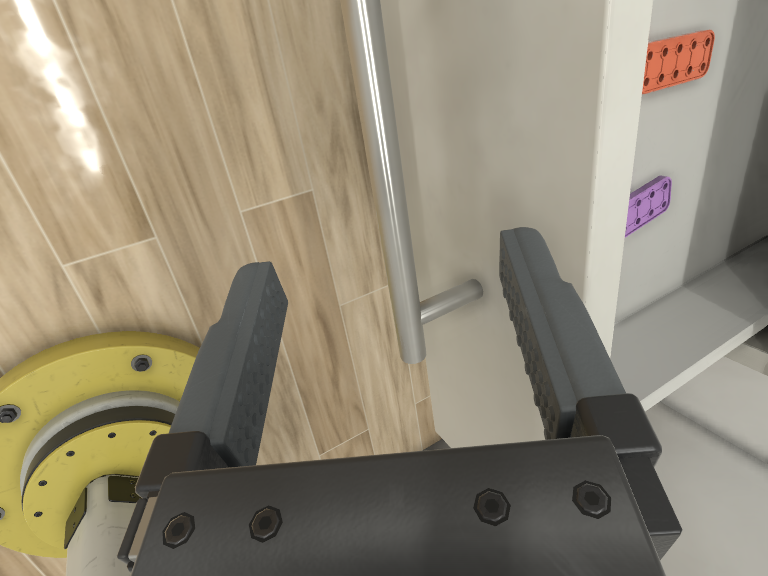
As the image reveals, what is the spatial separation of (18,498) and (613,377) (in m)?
0.789

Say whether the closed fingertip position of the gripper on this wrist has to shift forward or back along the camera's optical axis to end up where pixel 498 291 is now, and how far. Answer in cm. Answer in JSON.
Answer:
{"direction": "forward", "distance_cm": 6.7}

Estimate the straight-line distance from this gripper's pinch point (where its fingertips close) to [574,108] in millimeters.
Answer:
71

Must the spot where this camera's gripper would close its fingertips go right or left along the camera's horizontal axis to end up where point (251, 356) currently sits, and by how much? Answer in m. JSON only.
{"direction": "left", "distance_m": 0.032}

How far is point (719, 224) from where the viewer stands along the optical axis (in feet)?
1.169

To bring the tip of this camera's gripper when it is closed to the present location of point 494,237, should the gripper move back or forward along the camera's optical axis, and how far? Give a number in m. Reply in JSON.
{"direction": "forward", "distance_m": 0.056}

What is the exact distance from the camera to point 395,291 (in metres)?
0.184

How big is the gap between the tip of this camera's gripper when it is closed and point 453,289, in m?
0.079

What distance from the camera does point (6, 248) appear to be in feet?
1.770

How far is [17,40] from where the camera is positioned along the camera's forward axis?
1.571 feet

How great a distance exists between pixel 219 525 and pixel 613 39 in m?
0.138

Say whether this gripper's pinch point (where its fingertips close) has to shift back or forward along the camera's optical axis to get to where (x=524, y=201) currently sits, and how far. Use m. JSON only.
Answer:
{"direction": "forward", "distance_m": 0.033}

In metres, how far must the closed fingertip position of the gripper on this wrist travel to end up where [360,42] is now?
0.070

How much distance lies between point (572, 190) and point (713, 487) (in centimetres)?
104.9

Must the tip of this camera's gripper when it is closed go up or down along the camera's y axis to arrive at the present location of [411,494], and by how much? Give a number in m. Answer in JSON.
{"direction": "down", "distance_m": 0.035}

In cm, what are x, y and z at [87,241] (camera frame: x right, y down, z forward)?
(-37.5, -5.9, 57.8)

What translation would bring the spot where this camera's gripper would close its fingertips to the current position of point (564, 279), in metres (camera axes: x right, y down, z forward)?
(0.062, 0.003, 0.030)

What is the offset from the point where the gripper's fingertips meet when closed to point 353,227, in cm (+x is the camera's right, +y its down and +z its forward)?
(-5.2, -9.5, 62.9)

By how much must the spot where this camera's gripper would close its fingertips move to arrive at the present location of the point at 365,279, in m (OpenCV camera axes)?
(-0.034, -0.009, 0.680)

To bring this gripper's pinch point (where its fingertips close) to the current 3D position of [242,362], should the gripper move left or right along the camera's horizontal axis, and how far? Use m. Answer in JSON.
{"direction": "left", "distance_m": 0.032}
